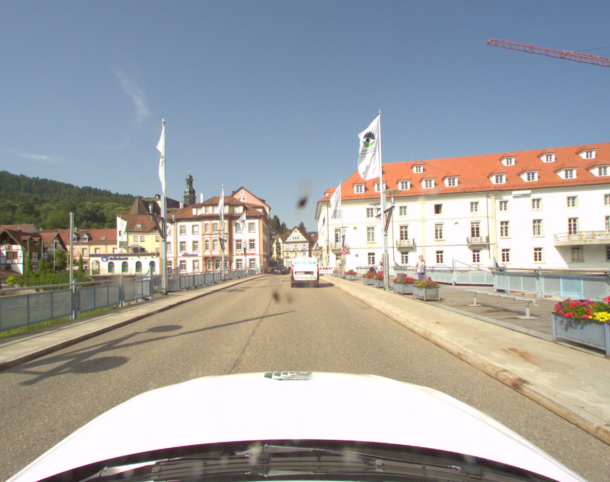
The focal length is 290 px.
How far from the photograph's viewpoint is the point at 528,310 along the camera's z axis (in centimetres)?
728

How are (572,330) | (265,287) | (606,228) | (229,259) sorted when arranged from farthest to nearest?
1. (229,259)
2. (606,228)
3. (265,287)
4. (572,330)

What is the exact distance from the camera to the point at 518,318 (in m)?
7.10

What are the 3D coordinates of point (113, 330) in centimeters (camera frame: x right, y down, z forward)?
(-468, 215, 673)

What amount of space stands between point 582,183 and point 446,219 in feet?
52.0

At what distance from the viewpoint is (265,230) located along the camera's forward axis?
57.7 meters

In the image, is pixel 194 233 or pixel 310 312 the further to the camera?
pixel 194 233

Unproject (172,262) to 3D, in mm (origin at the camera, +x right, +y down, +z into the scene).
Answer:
(-24668, 3921, 52776)

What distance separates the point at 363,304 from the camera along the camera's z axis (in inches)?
412

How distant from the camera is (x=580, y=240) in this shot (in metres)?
36.9

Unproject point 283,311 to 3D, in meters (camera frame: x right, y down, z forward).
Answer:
(-0.69, 2.18, 8.97)

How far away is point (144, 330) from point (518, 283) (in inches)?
512

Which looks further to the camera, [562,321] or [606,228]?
[606,228]

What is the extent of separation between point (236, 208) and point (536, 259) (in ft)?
149

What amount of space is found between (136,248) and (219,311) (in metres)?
65.3

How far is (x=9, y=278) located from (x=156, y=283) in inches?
2287

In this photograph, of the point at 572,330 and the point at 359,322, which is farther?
the point at 359,322

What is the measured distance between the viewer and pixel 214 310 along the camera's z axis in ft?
31.2

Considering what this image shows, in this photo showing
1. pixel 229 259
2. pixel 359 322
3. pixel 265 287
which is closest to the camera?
pixel 359 322

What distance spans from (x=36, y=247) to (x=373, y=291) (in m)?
75.1

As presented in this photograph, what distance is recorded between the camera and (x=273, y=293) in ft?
47.7

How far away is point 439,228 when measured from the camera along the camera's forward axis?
137 feet

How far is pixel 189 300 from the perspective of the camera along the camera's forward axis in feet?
39.3
